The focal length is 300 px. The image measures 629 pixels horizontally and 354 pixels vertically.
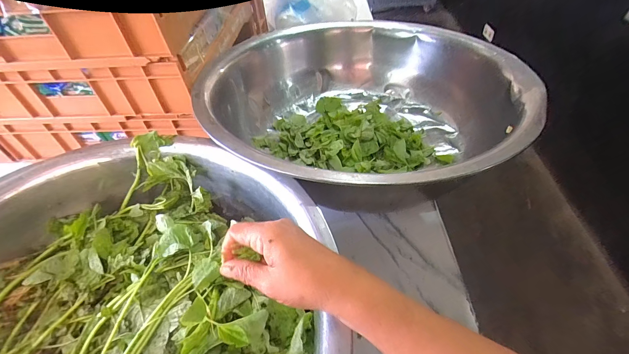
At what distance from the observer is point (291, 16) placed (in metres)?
1.060

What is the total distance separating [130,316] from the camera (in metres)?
0.358

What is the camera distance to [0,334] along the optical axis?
39.2cm

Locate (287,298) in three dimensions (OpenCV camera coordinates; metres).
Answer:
(-0.023, 0.100, 0.249)

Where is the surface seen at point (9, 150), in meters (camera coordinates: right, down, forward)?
(-0.714, -0.063, 0.706)

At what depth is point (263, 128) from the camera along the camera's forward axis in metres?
0.723

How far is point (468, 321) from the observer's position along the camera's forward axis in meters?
0.425

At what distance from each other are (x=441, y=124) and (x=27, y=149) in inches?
37.88

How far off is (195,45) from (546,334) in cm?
157.3

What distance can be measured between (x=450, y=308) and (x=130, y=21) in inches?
25.77

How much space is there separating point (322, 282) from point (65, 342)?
15.05 inches

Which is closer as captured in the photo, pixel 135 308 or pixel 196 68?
pixel 135 308

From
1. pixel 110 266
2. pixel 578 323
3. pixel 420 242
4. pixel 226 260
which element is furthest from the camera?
pixel 578 323

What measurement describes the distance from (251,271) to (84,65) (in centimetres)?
52.2

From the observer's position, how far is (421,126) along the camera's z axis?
0.720 m

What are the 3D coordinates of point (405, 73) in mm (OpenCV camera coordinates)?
(235, -267, 780)

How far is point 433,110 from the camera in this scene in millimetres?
750

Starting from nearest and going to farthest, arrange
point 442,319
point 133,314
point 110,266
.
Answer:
1. point 442,319
2. point 133,314
3. point 110,266

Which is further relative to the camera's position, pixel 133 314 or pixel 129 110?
pixel 129 110

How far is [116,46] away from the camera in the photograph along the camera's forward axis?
19.74 inches

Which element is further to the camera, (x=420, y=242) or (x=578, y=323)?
(x=578, y=323)

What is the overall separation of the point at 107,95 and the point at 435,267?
26.39 inches

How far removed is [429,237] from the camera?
20.31 inches
